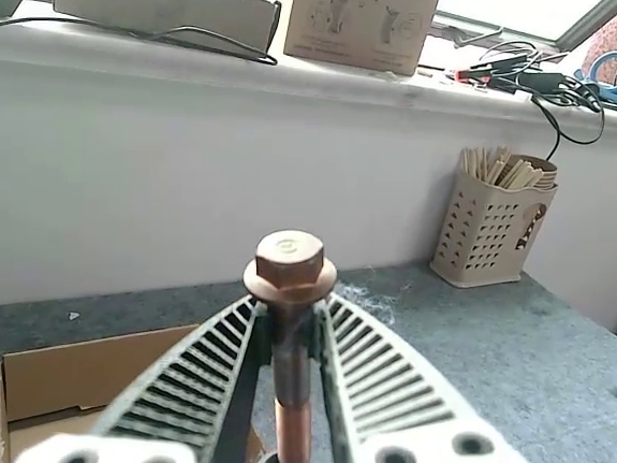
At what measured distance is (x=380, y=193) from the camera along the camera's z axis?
643mm

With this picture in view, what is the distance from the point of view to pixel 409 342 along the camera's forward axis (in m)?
0.56

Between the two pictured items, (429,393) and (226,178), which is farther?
(226,178)

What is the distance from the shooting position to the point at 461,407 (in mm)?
82

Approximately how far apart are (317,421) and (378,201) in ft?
1.04

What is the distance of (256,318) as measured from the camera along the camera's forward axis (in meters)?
0.11

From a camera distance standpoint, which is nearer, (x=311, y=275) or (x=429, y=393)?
(x=429, y=393)

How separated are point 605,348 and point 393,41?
0.47m

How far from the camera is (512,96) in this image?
65.4 centimetres

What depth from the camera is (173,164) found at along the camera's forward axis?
49.2cm

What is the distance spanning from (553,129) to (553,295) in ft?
0.83

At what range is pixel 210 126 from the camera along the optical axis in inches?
19.35

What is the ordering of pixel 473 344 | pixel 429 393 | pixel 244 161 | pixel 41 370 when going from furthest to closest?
1. pixel 473 344
2. pixel 244 161
3. pixel 41 370
4. pixel 429 393

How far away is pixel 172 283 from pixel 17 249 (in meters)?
0.16

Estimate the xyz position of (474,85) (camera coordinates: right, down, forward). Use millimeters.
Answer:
(226, -199, 661)

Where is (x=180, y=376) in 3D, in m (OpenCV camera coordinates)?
(-0.025, 0.028, 0.094)

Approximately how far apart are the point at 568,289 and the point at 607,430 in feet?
1.75

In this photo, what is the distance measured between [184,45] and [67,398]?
0.30m

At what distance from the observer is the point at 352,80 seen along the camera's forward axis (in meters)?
0.52

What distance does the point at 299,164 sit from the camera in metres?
0.56

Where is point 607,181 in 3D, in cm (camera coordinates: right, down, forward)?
(52.5, -8.9, 85.5)

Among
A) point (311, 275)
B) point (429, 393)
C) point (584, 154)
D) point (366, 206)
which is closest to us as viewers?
point (429, 393)

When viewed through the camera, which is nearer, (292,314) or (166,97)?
(292,314)
